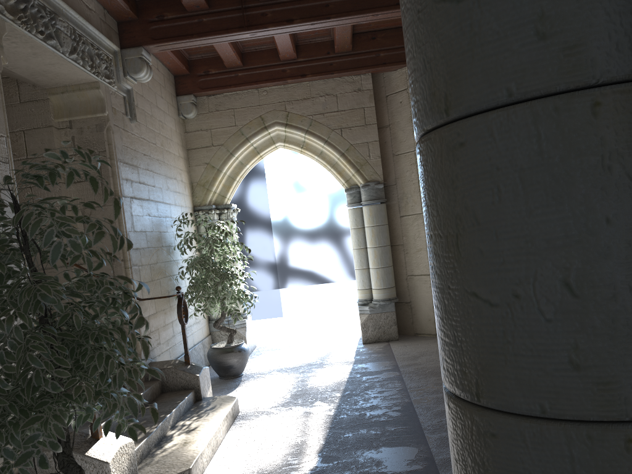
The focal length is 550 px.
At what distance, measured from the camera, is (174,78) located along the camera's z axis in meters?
5.92

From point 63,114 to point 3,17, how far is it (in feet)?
4.09

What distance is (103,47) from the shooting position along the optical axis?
4052 mm

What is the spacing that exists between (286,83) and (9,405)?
4934 millimetres

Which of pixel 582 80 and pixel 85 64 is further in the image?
pixel 85 64

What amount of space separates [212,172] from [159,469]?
3.86 meters

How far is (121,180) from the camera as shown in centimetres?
414

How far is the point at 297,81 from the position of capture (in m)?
5.92

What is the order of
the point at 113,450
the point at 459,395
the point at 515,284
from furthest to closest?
the point at 113,450, the point at 459,395, the point at 515,284

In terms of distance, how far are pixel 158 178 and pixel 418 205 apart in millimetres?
2725

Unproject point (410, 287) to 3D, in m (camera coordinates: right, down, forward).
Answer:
(1.07, 0.29, 6.15)

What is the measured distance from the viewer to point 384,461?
290cm

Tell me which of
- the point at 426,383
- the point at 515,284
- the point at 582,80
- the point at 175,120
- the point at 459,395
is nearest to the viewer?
the point at 582,80

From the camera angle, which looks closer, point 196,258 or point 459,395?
point 459,395

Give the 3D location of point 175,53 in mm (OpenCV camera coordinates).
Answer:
(-1390, -2069, 5411)

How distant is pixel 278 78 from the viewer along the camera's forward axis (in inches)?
231

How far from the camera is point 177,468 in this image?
2.84 m

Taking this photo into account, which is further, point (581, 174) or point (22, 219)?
point (22, 219)

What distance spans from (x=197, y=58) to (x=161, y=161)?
146cm

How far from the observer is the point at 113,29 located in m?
4.34

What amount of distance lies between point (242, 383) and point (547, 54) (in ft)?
15.8

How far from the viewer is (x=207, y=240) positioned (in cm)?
498

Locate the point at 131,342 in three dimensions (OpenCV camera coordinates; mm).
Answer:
(-662, 289, 1964)
